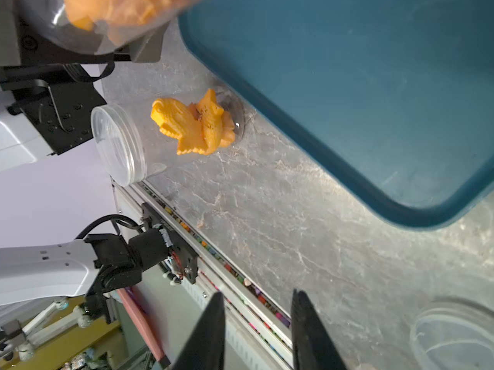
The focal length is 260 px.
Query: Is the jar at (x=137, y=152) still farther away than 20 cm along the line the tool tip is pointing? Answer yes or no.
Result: No
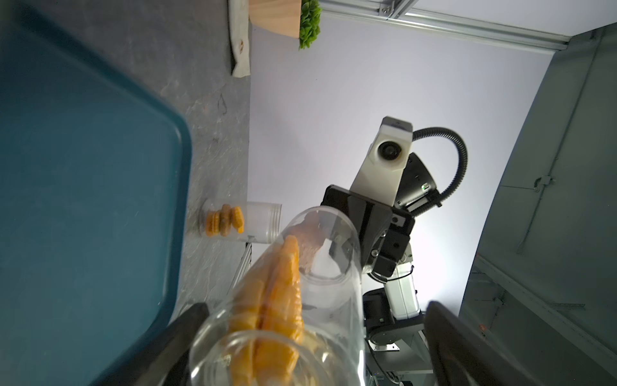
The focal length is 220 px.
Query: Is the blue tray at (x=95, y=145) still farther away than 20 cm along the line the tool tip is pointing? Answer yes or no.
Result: No
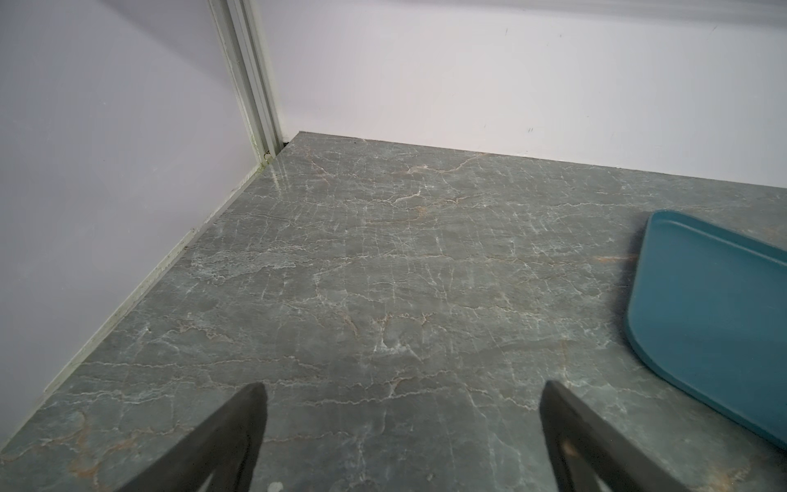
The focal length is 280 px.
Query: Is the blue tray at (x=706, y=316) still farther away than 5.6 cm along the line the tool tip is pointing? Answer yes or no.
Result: Yes
